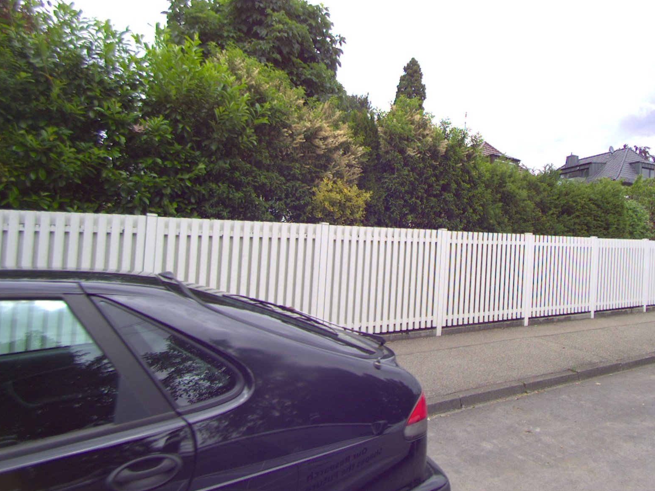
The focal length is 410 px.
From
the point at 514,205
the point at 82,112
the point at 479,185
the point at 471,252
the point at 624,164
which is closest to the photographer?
the point at 82,112

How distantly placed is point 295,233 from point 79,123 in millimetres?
2745

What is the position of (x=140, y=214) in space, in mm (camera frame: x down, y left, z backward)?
(-329, 2059, -4737)

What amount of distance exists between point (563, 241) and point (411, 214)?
3.66 metres

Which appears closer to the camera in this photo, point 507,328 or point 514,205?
point 507,328

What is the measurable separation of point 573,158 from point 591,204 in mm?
45715

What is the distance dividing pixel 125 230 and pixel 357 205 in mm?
3060

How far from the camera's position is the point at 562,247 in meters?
8.13

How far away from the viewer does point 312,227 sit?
18.6 feet

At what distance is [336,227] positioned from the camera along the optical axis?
19.0 ft

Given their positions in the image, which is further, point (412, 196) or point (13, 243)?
point (412, 196)

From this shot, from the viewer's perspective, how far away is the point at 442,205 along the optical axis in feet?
22.5

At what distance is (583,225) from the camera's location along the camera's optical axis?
9.43m

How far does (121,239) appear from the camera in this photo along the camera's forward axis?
4.65 meters

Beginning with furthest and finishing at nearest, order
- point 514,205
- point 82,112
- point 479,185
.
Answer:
point 514,205 > point 479,185 > point 82,112

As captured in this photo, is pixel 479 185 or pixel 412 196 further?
pixel 479 185

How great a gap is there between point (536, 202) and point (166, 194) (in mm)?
7424

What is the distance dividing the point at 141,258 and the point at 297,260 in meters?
1.84

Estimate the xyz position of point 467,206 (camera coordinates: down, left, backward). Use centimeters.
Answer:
(-70, -257, -743)

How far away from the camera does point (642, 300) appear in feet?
31.3

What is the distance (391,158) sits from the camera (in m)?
6.33

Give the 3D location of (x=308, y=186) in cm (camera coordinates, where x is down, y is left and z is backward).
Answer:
(-78, 25, -570)

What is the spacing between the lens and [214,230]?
5.05 metres
